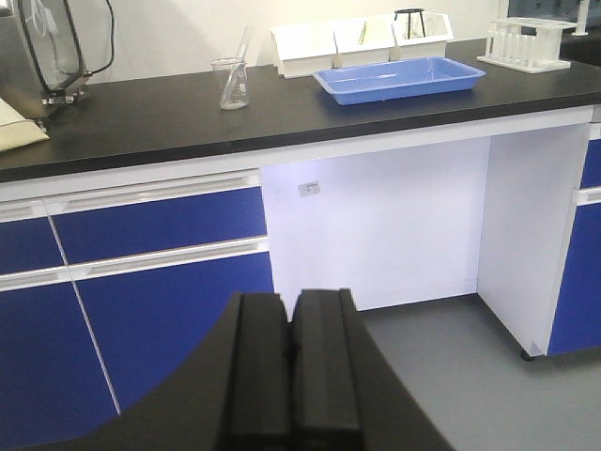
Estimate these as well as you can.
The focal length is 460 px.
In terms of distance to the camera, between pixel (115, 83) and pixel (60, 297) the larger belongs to pixel (115, 83).
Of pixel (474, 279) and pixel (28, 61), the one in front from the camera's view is pixel (28, 61).
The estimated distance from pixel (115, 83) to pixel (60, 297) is 75 cm.
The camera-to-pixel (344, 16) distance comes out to 145 cm.
